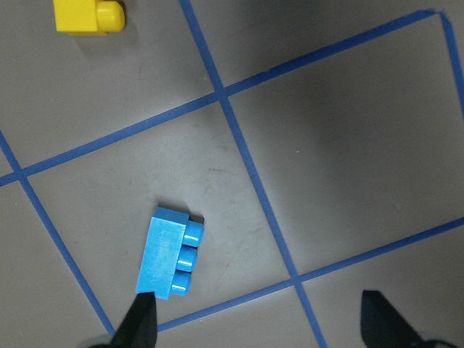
Rotate this image 180 degrees: would the yellow block at (77, 17) then appear higher than the blue block at (175, 237)? No.
Approaching the blue block at (175, 237) to sweep it apart from the yellow block at (77, 17): come at it from the right or left, in camera terms? Left.
A tool is carried from the yellow block at (77, 17) straight over to the blue block at (175, 237). Does it head right or left in the picture? Right.
